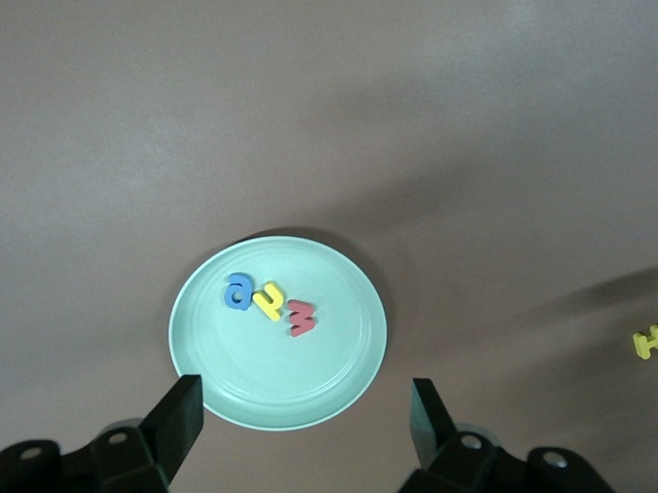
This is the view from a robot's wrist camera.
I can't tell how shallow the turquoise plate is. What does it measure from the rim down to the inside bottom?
approx. 21 mm
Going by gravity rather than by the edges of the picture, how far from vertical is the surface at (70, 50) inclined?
approx. 90°
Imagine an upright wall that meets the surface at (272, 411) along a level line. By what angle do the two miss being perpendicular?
approx. 34°
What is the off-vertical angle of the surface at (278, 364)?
approx. 87°
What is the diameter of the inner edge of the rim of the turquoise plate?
approx. 189 mm
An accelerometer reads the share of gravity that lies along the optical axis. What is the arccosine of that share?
approx. 16°
